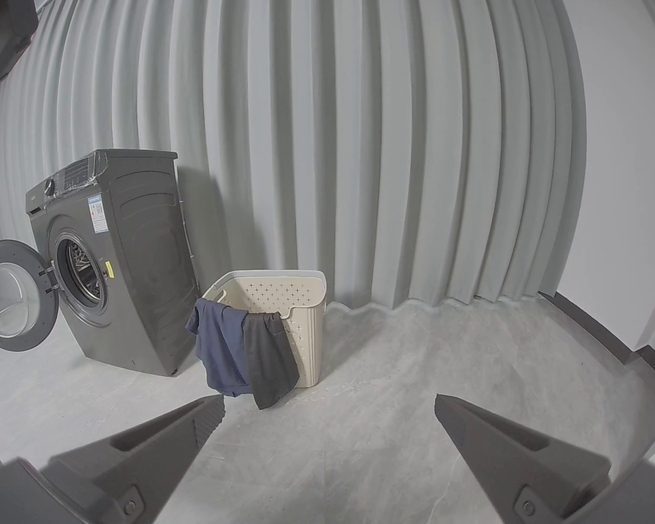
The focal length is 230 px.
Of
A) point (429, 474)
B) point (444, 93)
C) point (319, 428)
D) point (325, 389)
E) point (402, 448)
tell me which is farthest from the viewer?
point (444, 93)

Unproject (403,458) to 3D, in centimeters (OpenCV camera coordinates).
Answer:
(21.4, 53.4, 47.0)

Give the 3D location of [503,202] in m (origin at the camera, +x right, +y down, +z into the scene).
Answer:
(0.915, -0.329, 0.990)

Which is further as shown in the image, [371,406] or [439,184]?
[439,184]

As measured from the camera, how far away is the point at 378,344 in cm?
94.3

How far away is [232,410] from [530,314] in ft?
5.41

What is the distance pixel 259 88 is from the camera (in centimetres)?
84.5

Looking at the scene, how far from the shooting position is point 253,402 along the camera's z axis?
0.66 metres

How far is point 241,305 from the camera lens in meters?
0.86

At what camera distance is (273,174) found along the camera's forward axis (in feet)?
3.11

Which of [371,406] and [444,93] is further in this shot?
[444,93]

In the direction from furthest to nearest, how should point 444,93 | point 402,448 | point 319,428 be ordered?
point 444,93, point 319,428, point 402,448

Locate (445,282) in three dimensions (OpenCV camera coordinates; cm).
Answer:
(64.3, 10.4, 115.3)

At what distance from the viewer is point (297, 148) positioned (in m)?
0.96

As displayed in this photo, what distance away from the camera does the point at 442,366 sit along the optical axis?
796 millimetres

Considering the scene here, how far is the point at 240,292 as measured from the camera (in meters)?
0.85

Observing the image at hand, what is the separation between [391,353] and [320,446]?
49.1cm

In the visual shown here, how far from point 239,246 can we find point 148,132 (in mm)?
757

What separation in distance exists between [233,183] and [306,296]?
621mm

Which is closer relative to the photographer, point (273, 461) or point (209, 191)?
point (273, 461)

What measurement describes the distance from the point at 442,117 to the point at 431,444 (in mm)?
1278

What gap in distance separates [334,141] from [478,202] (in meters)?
0.77

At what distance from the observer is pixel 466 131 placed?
0.88 meters
